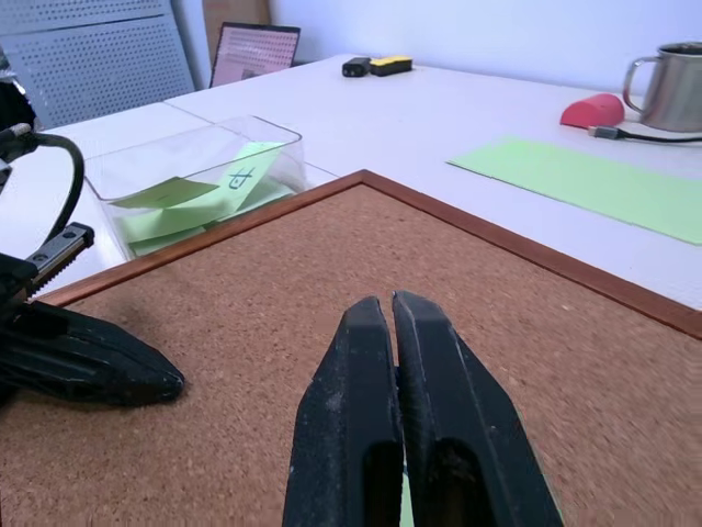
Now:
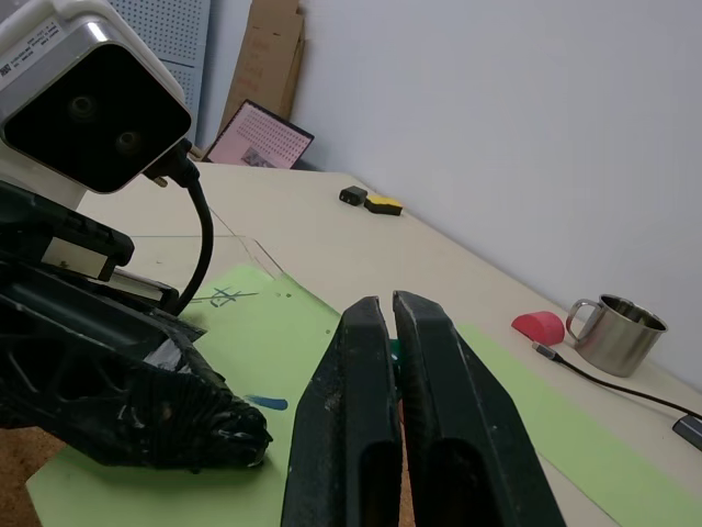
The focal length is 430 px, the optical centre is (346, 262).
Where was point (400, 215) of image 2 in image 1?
[412, 69]
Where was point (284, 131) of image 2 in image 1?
[270, 37]
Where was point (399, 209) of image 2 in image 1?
[409, 62]
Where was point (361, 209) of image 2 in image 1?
[368, 77]
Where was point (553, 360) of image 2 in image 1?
[617, 139]
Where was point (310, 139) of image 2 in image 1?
[298, 33]
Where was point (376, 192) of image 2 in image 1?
[380, 57]
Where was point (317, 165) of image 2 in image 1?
[313, 56]
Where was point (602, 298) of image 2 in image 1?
[660, 49]
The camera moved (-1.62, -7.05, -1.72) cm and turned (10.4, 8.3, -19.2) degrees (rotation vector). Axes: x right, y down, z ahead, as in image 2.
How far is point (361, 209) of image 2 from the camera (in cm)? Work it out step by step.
In image 1: (368, 77)
Lens distortion: small
With the camera's turn undone = (368, 77) rotated by (-10.4, -8.3, 19.2) degrees = (351, 169)
Parallax in y = 169 - 209 = -40 px
Pixels from centre = 169 - 262 = -93 px
Depth = (focal length × move down - pixels from centre × move ahead) / parallax = (430 × (-7.05) - (-93) × (-1.72)) / (-40) = (-3031.5 - 159.96) / (-40) = -3191.46 / (-40) = 79.8 cm
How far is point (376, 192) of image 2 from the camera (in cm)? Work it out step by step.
In image 1: (380, 57)
Lens distortion: small
With the camera's turn undone = (380, 57) rotated by (-10.4, -8.3, 19.2) degrees = (367, 157)
Parallax in y = 157 - 192 = -35 px
Pixels from centre = 157 - 262 = -105 px
Depth = (focal length × move down - pixels from centre × move ahead) / parallax = (430 × (-7.05) - (-105) × (-1.72)) / (-35) = (-3031.5 - 180.6) / (-35) = -3212.1 / (-35) = 91.8 cm
